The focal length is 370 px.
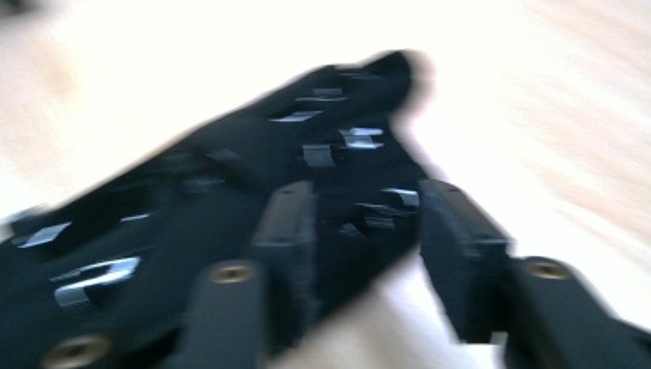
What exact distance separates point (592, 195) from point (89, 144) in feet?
0.70

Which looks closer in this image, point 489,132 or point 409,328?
point 409,328

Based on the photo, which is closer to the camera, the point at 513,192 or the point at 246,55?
the point at 513,192

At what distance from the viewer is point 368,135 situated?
156mm

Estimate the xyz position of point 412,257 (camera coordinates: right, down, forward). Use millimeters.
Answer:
(29, 24, 123)

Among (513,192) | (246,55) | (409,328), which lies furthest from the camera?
(246,55)

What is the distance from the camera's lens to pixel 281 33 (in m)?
0.20

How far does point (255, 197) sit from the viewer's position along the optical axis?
0.426 ft

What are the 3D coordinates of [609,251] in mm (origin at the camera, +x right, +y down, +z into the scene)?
(106, 25, 135)

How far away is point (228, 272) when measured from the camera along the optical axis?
0.227ft

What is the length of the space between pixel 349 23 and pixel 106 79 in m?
0.13

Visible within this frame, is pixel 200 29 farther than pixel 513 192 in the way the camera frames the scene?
Yes

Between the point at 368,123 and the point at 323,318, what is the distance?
0.08 meters

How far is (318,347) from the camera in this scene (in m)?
0.12

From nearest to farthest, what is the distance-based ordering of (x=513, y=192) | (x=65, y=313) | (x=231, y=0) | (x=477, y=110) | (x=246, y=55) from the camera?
(x=65, y=313)
(x=513, y=192)
(x=477, y=110)
(x=246, y=55)
(x=231, y=0)

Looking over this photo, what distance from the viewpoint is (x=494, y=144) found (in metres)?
0.16

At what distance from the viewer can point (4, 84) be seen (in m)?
0.19

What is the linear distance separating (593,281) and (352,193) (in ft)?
0.30

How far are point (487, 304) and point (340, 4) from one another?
0.19 m

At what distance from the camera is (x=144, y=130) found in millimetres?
170

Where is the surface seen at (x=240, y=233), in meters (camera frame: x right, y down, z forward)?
(-0.027, 0.016, 0.119)

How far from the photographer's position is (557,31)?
0.20 m

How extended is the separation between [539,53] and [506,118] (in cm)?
5.2
